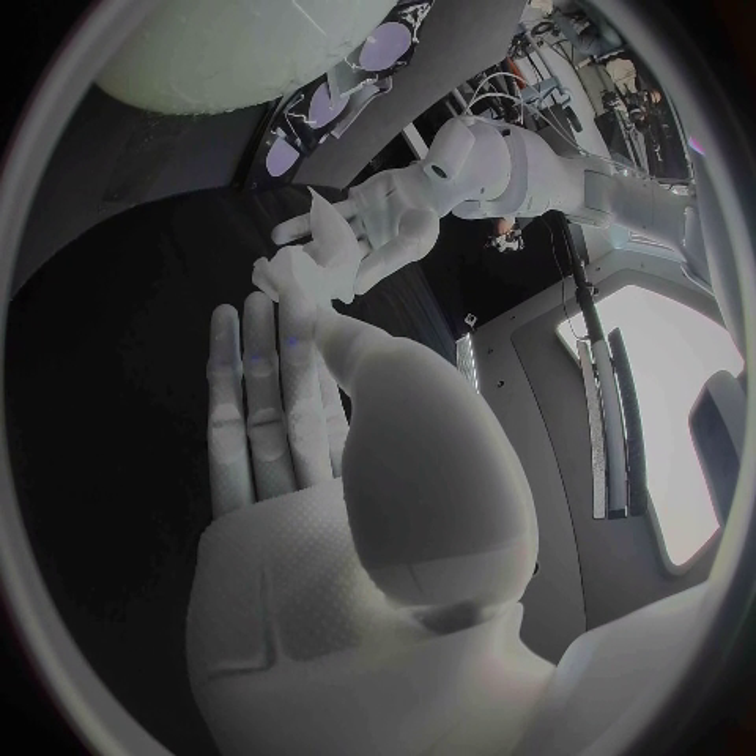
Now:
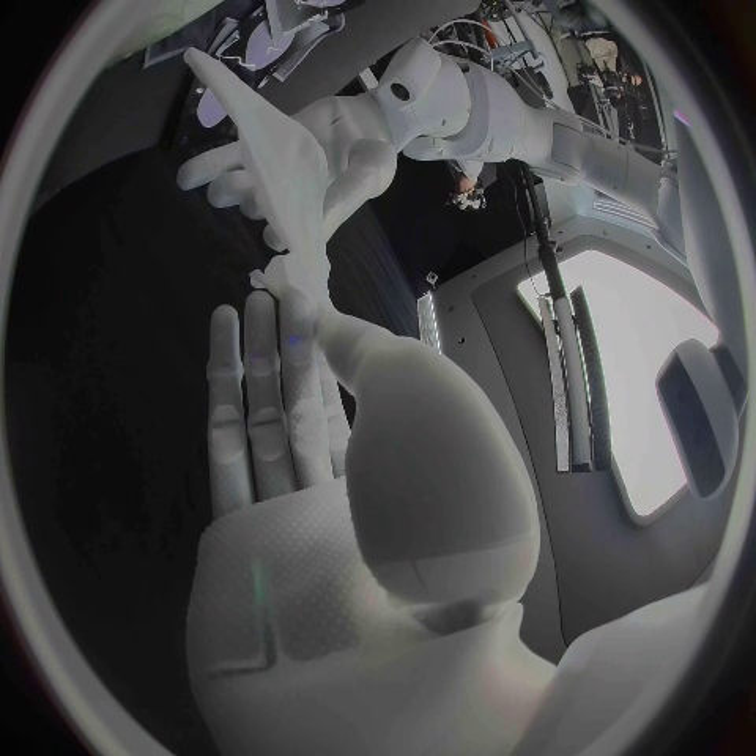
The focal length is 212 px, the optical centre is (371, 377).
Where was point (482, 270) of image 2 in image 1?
[521, 311]
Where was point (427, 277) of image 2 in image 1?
[466, 319]
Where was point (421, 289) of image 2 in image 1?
[460, 330]
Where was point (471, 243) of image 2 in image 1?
[509, 284]
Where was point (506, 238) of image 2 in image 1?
[543, 277]
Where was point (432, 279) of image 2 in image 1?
[471, 321]
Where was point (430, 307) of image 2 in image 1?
[469, 348]
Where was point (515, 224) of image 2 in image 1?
[552, 266]
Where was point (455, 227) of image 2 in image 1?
[494, 268]
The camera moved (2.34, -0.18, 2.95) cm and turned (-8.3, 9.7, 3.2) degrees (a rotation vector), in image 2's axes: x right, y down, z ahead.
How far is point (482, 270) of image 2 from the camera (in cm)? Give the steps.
In image 1: (521, 311)
Lens distortion: too large to triangulate
Depth ≈ 244.0 cm
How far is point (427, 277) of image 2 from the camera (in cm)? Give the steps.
In image 1: (466, 319)
Lens distortion: too large to triangulate
Depth ≈ 291.1 cm
